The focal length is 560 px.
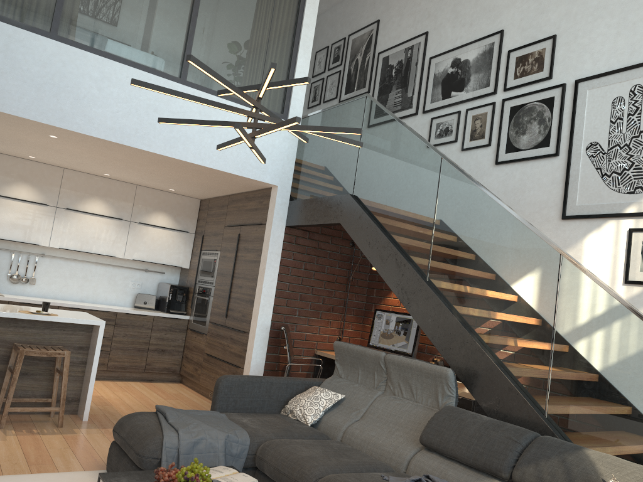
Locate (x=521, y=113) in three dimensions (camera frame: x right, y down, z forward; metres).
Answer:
(1.82, -1.16, 5.06)

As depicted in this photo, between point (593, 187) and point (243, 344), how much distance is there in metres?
3.61

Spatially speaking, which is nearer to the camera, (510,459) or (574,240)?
(510,459)

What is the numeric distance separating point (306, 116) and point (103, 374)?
12.6 feet

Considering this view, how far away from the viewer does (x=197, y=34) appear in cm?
536

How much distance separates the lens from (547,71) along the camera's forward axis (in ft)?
16.1

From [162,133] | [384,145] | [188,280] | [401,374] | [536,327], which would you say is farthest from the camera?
[188,280]

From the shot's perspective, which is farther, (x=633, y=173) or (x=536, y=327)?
(x=633, y=173)

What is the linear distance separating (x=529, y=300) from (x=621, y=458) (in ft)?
3.16

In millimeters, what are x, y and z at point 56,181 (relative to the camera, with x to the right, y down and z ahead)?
(-3094, -701, 6510)

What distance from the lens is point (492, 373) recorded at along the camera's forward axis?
135 inches

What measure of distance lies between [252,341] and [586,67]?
395cm

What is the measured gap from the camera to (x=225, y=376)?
4.08m

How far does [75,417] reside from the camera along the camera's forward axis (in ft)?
15.8

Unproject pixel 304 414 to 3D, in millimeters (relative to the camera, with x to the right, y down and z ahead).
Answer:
(-125, 1258, 4034)

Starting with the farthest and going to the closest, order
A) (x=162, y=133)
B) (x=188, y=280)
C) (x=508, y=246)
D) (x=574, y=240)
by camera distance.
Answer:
(x=188, y=280) > (x=162, y=133) > (x=574, y=240) > (x=508, y=246)

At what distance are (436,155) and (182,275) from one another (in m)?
4.49

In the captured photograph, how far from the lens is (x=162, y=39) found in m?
5.16

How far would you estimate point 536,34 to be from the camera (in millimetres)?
5101

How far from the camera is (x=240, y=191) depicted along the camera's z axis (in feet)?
21.2

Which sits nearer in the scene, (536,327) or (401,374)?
(536,327)

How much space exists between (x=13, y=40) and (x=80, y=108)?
0.69 metres

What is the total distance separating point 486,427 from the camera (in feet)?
10.2
